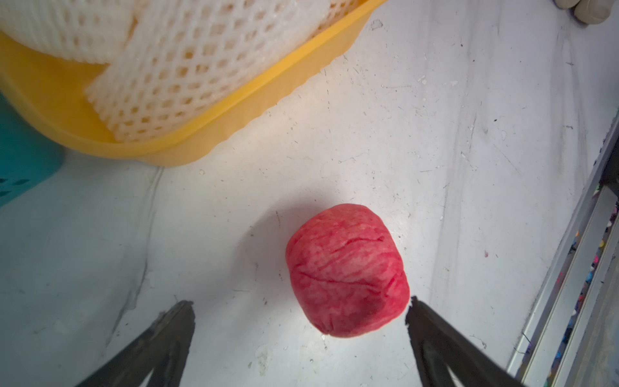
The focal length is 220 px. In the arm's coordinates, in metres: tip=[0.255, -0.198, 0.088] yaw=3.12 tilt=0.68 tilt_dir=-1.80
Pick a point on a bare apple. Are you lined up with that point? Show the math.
Bare apple: at (346, 271)
Spot straight below the gripper: (297, 299)
Error right in the image: about 0.023 m
Error up in the image: about 0.015 m
Image right, in the arm's axes = (cos(yaw), sin(yaw)) = (cos(3.12), sin(3.12)) = (-1.000, 0.022)
Image up, in the arm's axes = (-sin(yaw), cos(yaw)) = (-0.022, -1.000)
Move = error right * image right + error up * image up = 0.023 * (-1.000, 0.022) + 0.015 * (-0.022, -1.000) = (-0.023, -0.014) m
New position = tip + move = (0.255, -0.198) + (-0.023, -0.014) = (0.232, -0.212) m
Distance to move = sqrt((-0.023)^2 + (-0.014)^2) = 0.027 m
Lined up (within 0.02 m)? 0.027 >= 0.02, so no
